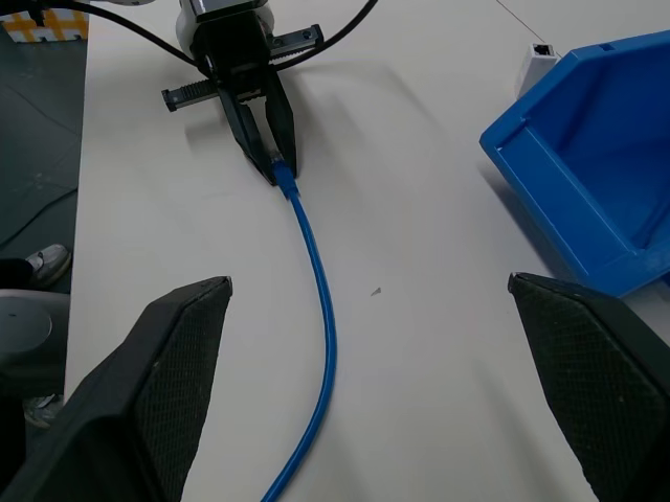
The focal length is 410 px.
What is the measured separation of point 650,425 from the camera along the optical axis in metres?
0.06

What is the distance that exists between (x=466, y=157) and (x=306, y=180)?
0.368 feet

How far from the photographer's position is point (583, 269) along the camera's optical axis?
0.19 m

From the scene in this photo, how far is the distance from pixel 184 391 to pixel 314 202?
202 mm

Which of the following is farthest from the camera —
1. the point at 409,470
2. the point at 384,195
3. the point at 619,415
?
the point at 384,195

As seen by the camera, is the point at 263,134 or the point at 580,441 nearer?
the point at 580,441

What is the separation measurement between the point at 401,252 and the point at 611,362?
6.97 inches

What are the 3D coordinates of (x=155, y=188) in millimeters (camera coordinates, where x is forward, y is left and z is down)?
(279, 117, -42)

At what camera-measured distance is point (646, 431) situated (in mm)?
59

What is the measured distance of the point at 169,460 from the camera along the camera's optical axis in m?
0.07

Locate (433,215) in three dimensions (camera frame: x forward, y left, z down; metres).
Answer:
(0.258, -0.066, -0.022)

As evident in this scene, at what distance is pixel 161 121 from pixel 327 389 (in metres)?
0.24

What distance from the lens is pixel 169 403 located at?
0.07 metres

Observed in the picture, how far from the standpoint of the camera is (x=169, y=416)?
0.214 ft

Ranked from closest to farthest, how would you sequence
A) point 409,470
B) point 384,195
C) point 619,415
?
point 619,415, point 409,470, point 384,195

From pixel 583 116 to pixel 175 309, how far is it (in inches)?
10.04

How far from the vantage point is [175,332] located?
0.229ft

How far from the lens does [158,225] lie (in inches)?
10.28

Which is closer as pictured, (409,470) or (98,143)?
(409,470)

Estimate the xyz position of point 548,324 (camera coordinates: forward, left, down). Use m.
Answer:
(0.085, -0.046, 0.015)

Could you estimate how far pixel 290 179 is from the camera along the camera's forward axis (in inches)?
10.56

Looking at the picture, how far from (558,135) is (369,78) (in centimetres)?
15.7

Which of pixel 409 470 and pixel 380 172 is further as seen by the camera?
pixel 380 172
